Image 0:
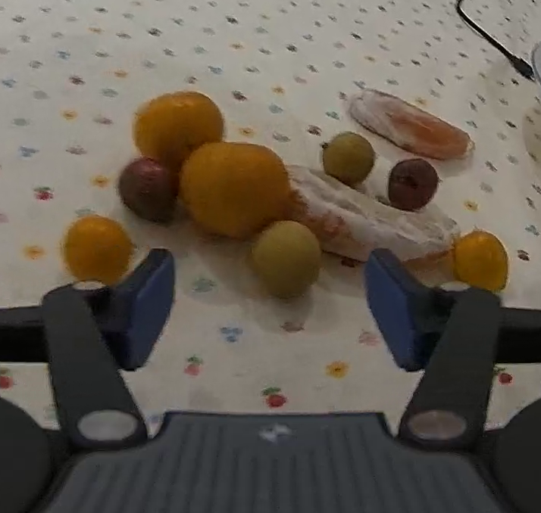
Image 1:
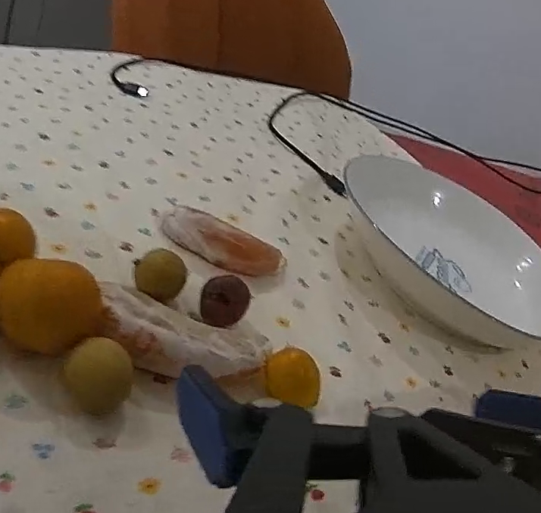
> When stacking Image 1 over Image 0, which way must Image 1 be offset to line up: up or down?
Up.
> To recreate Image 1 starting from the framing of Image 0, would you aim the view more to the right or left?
Right.
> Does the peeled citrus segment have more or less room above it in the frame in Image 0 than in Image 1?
Less.
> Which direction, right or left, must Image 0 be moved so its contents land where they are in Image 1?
Left.
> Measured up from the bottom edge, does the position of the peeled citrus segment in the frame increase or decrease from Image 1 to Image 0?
Increase.
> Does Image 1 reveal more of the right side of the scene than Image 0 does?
Yes.
